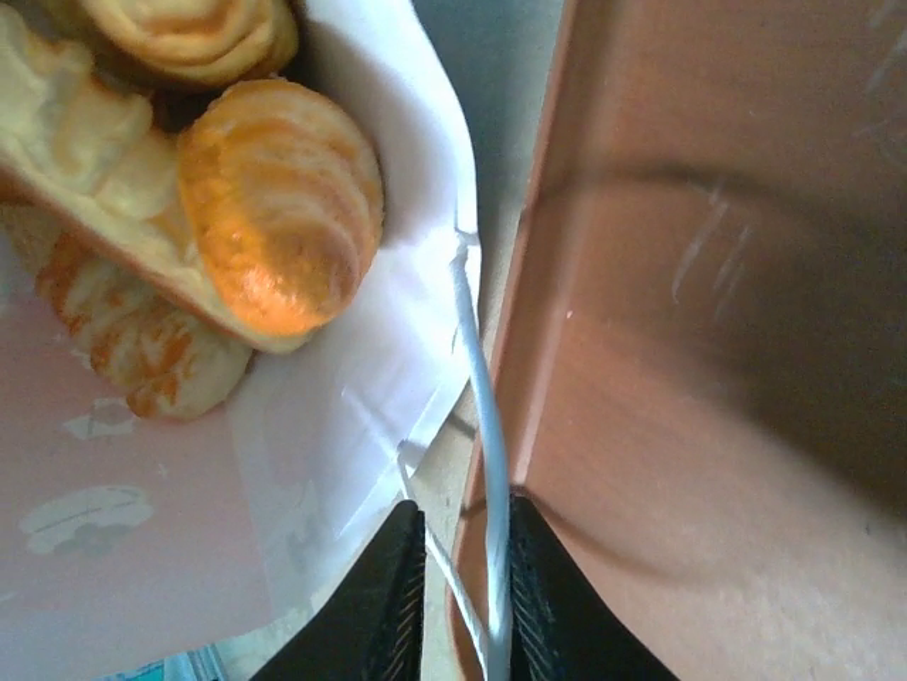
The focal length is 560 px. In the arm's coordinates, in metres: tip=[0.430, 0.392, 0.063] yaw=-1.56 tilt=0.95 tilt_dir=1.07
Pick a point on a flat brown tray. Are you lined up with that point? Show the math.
Flat brown tray: at (709, 355)
Going straight down, the gripper lands at: (620, 472)
Gap right in the image: about 0.021 m
Gap up in the image: about 0.028 m
Image right, in the arm's axes = (cos(yaw), sin(yaw)) = (cos(-1.56), sin(-1.56)) = (0.011, -1.000)
Image up, in the arm's axes = (-sin(yaw), cos(yaw)) = (1.000, 0.011)
Move = gap right * image right + gap up * image up = 0.021 * (0.011, -1.000) + 0.028 * (1.000, 0.011) = (0.028, -0.021) m
Target = tip + move = (0.430, 0.392) + (0.028, -0.021) = (0.458, 0.371) m
Distance to move = sqrt(0.028^2 + (-0.021)^2) = 0.035 m
Lined up (within 0.02 m)? 0.035 >= 0.02, so no
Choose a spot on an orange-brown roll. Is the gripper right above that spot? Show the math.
Orange-brown roll: at (285, 200)
Going straight down, the gripper lands at: (620, 472)
Gap right in the image: about -0.052 m
Gap up in the image: about 0.063 m
Image right, in the arm's axes = (cos(yaw), sin(yaw)) = (cos(-1.56), sin(-1.56)) = (0.011, -1.000)
Image up, in the arm's axes = (-sin(yaw), cos(yaw)) = (1.000, 0.011)
Move = gap right * image right + gap up * image up = -0.052 * (0.011, -1.000) + 0.063 * (1.000, 0.011) = (0.062, 0.053) m
Target = tip + move = (0.430, 0.392) + (0.062, 0.053) = (0.492, 0.445) m
Distance to move = sqrt(0.062^2 + 0.053^2) = 0.082 m
Lined up (within 0.02 m)? 0.082 >= 0.02, so no
